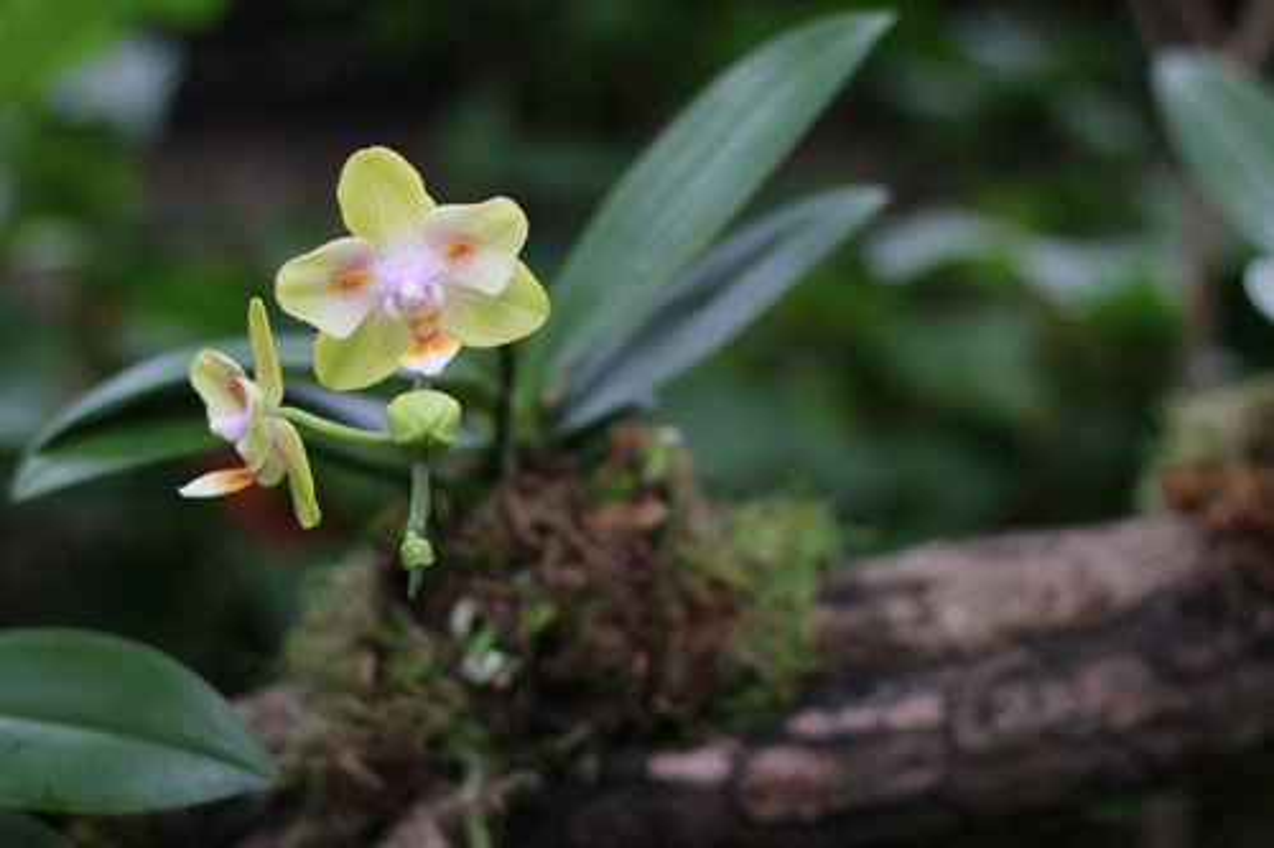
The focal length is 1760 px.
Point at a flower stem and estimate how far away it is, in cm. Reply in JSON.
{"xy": [419, 515], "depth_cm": 34.7}
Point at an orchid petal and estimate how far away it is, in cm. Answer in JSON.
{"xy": [296, 474], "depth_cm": 35.1}
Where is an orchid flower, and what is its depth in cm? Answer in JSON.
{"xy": [408, 278], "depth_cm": 35.4}
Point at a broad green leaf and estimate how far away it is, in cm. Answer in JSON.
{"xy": [179, 421], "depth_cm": 44.5}
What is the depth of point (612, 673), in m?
0.466
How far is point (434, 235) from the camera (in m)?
0.355
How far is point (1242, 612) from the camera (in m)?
0.524
